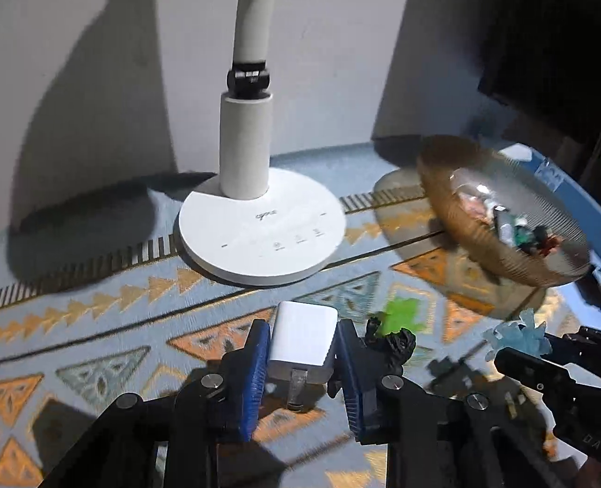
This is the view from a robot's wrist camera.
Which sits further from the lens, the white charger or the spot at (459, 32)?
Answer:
I'd go with the spot at (459, 32).
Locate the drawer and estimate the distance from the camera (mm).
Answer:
I can't tell, because I don't see any drawer.
